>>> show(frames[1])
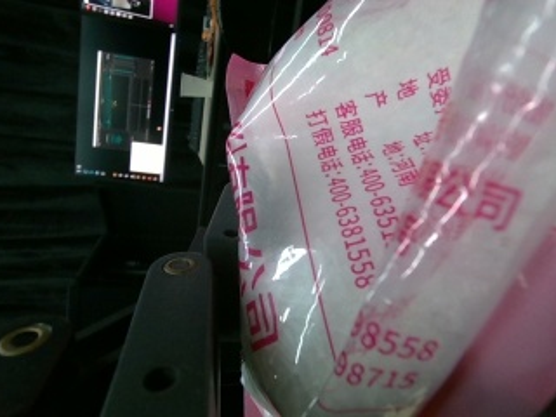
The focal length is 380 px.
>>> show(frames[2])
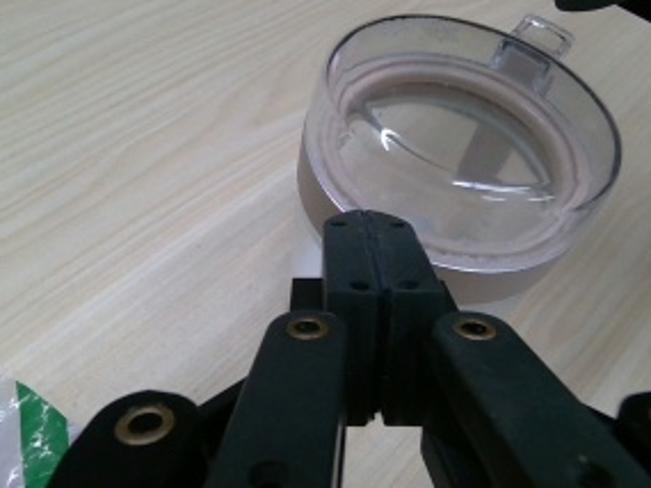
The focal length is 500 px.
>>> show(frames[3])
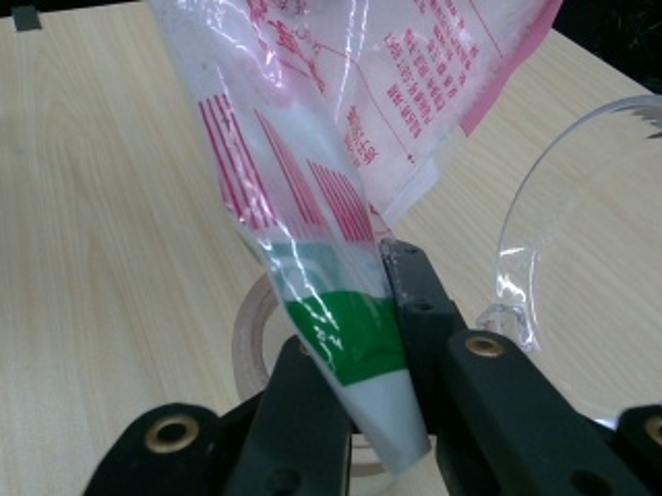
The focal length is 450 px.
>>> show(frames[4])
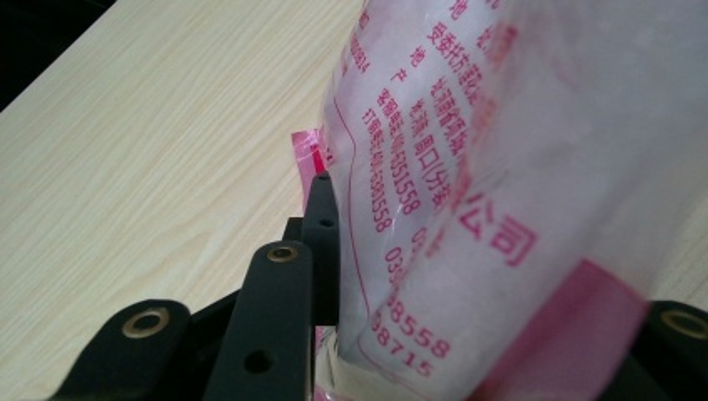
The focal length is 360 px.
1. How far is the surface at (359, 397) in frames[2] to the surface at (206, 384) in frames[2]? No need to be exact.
~0.1 meters
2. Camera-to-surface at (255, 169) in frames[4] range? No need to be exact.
~0.2 meters
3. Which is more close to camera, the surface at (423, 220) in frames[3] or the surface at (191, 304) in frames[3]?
the surface at (191, 304) in frames[3]
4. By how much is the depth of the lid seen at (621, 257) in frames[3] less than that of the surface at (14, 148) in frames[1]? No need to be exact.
1.5 meters
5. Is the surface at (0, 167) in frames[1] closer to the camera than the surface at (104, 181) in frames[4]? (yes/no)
no
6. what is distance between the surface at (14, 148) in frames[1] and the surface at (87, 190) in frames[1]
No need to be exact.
~0.4 meters
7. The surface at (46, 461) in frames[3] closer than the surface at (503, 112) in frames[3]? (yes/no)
yes
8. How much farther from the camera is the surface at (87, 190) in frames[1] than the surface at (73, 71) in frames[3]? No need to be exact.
1.5 meters
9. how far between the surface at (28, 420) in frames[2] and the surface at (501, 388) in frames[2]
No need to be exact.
~0.1 meters
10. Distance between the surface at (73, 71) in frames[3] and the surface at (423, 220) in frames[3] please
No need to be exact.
~0.3 meters
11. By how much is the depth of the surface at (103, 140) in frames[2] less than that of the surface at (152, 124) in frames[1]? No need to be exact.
1.4 meters
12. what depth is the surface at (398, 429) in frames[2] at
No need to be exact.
~0.2 meters
